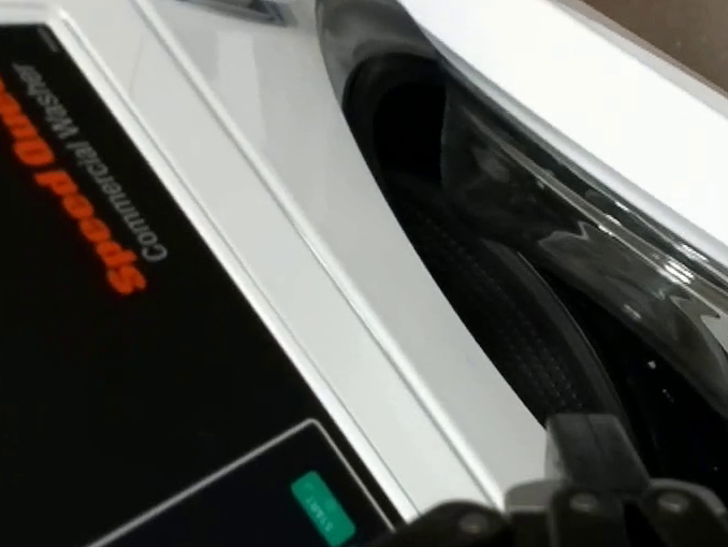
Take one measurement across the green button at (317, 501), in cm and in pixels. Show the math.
True span: about 2.4 cm
Endpoints: (299, 477), (347, 542)
Span in pixels = sqrt((347 - 299)^2 + (542 - 477)^2) = 81 px
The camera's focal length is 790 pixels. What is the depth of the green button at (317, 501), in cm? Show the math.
Depth = focal length * true span / span in pixels = 790 * 2.4 / 81 = 23.4 cm
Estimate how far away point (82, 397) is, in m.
0.21
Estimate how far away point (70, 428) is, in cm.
20.2
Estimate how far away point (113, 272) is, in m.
0.23
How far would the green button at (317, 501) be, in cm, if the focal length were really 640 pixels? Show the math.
Depth = focal length * true span / span in pixels = 640 * 2.4 / 81 = 19.0 cm
